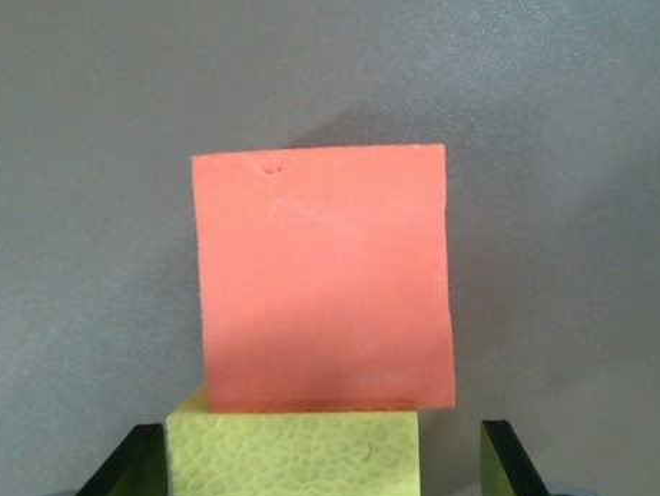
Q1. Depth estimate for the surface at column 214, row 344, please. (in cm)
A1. 13.5

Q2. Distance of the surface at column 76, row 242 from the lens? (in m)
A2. 0.198

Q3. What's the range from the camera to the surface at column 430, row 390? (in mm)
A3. 130

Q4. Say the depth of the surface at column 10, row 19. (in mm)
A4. 192

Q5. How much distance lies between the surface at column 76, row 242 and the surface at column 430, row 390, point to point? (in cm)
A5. 13.6

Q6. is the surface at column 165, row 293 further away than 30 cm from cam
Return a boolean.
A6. false

